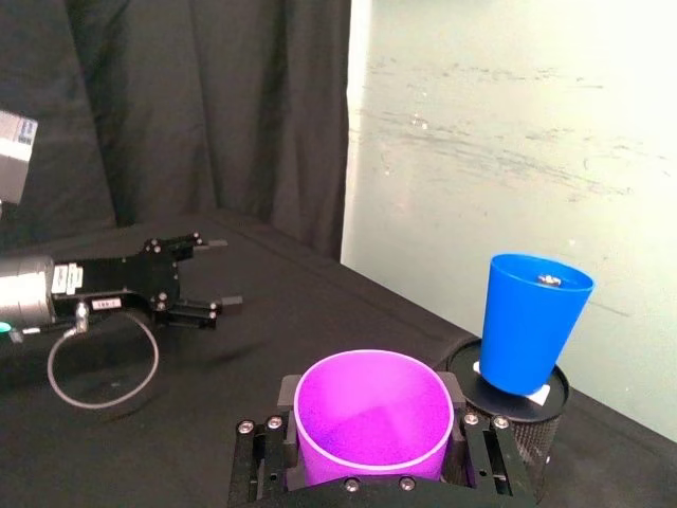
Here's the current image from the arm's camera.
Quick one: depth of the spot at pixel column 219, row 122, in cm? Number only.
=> 80.6
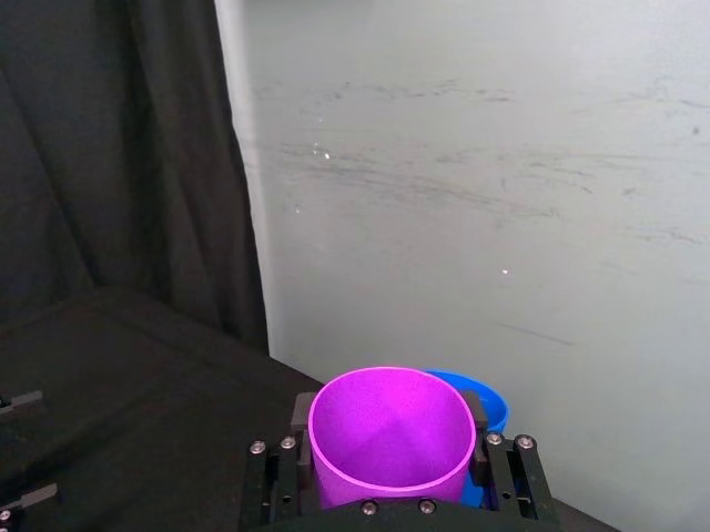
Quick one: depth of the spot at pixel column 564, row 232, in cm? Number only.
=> 55.9
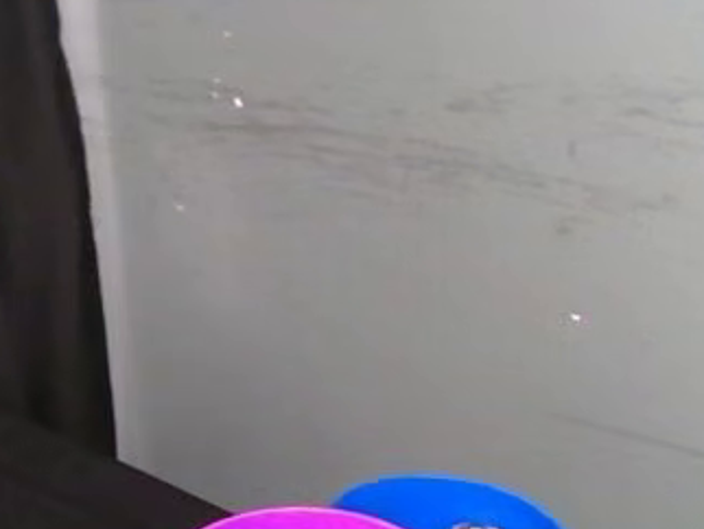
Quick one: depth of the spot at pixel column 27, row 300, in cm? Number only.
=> 87.6
